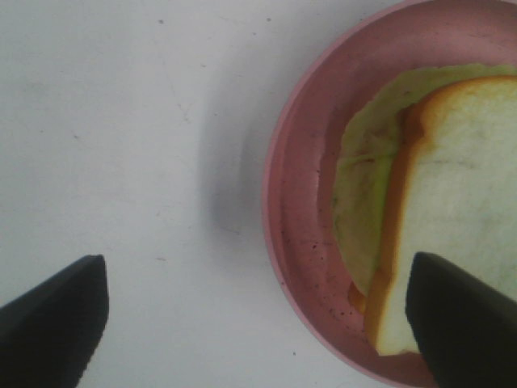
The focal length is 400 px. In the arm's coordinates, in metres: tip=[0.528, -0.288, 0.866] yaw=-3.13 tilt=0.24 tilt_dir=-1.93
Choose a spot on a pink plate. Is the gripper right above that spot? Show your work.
Pink plate: at (439, 32)
Spot straight below the gripper: (236, 205)
Gap right in the image ~ 0.107 m
Gap up in the image ~ 0.096 m
Image right, in the arm's axes = (cos(yaw), sin(yaw)) = (cos(-3.13), sin(-3.13)) = (-1.000, -0.012)
Image up, in the arm's axes = (-sin(yaw), cos(yaw)) = (0.012, -1.000)
Move = gap right * image right + gap up * image up = 0.107 * (-1.000, -0.012) + 0.096 * (0.012, -1.000) = (-0.106, -0.097) m
Target = tip + move = (0.528, -0.288) + (-0.106, -0.097) = (0.422, -0.385) m
Distance to move = sqrt((-0.106)**2 + (-0.097)**2) = 0.144 m
Lined up (within 0.02 m)? 0.144 >= 0.02, so no
